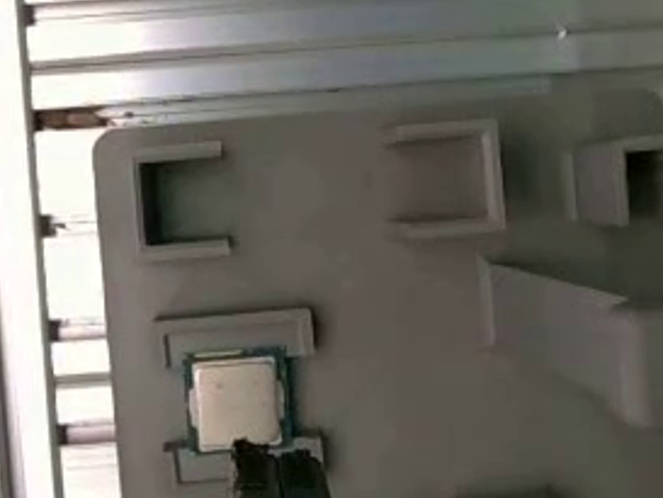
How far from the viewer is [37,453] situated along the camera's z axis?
0.361m

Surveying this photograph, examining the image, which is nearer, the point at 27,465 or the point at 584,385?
the point at 584,385

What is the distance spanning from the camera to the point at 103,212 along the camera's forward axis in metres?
0.354

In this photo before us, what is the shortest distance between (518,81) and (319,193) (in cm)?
9.0

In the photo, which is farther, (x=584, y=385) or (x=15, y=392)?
(x=15, y=392)

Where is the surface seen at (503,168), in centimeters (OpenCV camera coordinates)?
(6.5, -3.1, 37.3)

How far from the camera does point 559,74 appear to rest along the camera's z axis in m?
0.380

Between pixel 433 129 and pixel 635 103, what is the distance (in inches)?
3.80

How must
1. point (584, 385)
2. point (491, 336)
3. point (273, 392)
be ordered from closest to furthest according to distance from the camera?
point (584, 385)
point (273, 392)
point (491, 336)

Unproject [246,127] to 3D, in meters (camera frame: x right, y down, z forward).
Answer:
(-0.032, -0.046, 0.359)

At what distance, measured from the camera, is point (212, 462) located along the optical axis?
35.5cm

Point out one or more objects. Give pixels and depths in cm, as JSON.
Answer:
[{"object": "grey holder", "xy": [414, 314], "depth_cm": 37.0}, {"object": "cpu", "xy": [236, 402], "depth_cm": 35.0}]

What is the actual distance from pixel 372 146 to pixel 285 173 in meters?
0.034

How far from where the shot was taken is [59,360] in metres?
0.361

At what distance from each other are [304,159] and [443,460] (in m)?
0.126

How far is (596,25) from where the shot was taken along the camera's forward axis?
0.379m

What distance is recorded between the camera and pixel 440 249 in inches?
14.56

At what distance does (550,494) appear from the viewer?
382mm
